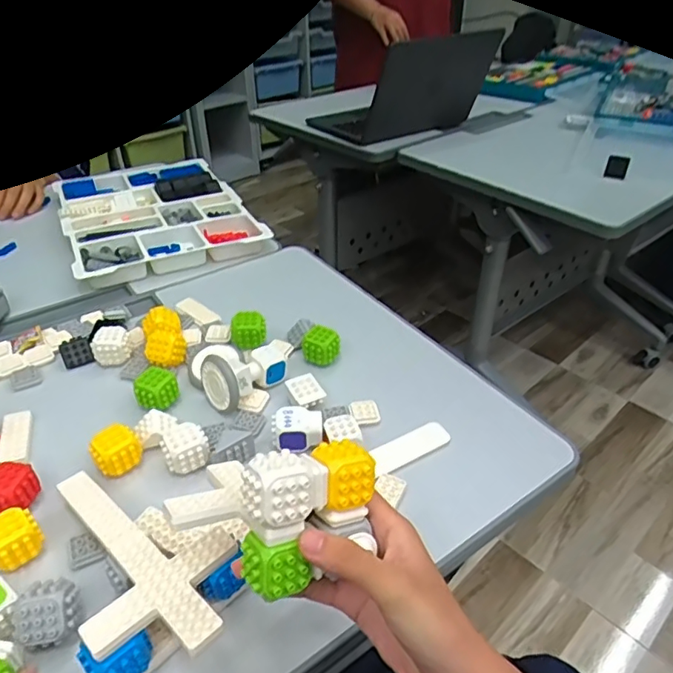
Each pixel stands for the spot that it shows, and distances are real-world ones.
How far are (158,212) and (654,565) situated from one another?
1.156m

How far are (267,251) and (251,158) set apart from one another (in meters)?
2.039

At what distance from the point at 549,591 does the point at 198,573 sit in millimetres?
918

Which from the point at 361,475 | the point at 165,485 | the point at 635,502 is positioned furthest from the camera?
the point at 635,502

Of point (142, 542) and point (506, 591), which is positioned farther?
point (506, 591)

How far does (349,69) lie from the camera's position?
67.67 inches

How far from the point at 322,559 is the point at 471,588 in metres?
0.908

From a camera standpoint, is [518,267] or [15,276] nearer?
[15,276]

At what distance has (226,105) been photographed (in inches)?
99.22

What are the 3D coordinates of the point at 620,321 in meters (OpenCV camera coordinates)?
(0.835, -0.045, 1.614)

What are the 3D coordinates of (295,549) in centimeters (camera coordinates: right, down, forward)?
(-2.3, 11.7, 30.2)

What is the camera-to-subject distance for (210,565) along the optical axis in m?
0.366

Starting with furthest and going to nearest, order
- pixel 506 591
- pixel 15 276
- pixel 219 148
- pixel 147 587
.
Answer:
1. pixel 219 148
2. pixel 506 591
3. pixel 15 276
4. pixel 147 587

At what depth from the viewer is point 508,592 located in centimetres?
106.1

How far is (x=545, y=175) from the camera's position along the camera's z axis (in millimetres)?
1227

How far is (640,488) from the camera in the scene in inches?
48.27

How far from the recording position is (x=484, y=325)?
4.131 ft

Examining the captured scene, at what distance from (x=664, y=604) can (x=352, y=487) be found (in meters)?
1.023

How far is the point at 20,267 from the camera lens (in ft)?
2.526

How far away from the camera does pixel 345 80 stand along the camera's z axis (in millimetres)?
1748

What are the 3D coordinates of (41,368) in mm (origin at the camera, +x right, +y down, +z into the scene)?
(-319, 35, 592)

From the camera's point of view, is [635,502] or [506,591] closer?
[506,591]

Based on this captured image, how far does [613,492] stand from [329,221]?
94.4cm
